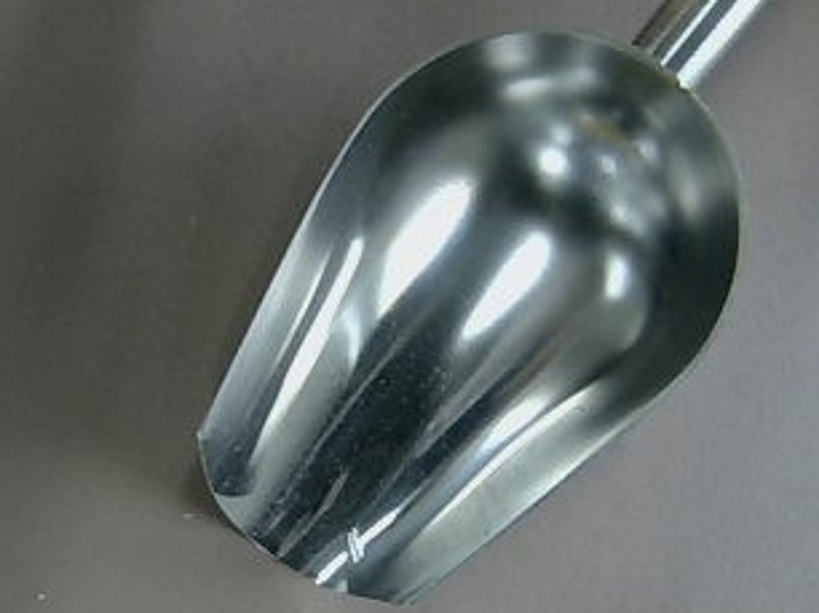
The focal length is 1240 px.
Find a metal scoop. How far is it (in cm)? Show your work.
Pixel: (507, 269)
Edge pixels: (410, 73), (732, 275)
Size in the image = √((732 - 410)² + (275 - 73)²) = 380 px
Real size ≈ 8.9 cm
Depth = focal length × real size / size in the image = 1240 × 8.9 / 380 = 29.0 cm
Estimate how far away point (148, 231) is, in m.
0.33
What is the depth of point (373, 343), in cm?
30.5
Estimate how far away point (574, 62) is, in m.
0.29
